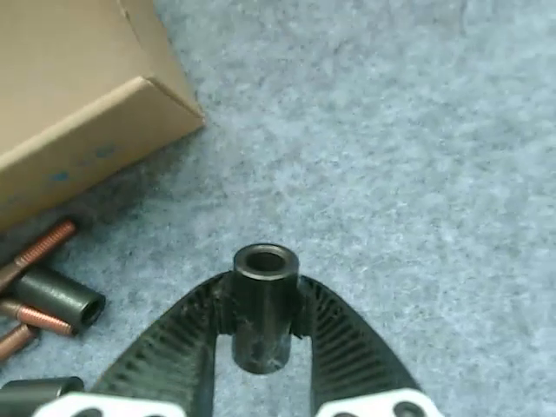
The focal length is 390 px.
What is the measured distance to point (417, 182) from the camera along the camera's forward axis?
0.17 metres

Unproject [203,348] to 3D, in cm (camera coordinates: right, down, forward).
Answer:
(-2.0, 3.3, 9.2)

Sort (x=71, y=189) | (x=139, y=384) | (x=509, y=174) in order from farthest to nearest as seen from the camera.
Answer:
1. (x=71, y=189)
2. (x=509, y=174)
3. (x=139, y=384)

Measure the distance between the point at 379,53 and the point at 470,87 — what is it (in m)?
0.04

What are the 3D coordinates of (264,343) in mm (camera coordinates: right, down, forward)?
(-7, 39, 114)

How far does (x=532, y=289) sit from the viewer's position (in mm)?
156

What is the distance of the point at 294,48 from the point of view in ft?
0.58

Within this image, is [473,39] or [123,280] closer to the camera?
[473,39]

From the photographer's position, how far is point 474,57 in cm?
16.4

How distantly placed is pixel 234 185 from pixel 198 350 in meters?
0.10

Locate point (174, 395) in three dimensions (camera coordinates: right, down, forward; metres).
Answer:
(-0.023, 0.037, 0.078)

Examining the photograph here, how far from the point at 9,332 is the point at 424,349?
0.19 meters

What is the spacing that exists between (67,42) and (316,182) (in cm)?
14.3

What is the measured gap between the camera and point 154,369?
0.08 meters

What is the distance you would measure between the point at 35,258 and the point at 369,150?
16.1 centimetres

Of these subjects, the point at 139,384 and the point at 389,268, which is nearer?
the point at 139,384

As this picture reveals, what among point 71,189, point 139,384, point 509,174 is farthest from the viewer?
point 71,189

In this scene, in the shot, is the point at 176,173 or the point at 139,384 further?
the point at 176,173

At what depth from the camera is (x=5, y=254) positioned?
19.7cm

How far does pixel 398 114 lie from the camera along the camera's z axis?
6.61 inches

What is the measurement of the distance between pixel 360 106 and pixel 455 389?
12.4 centimetres

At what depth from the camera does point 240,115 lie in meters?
0.18

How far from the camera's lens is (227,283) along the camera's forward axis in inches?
4.67
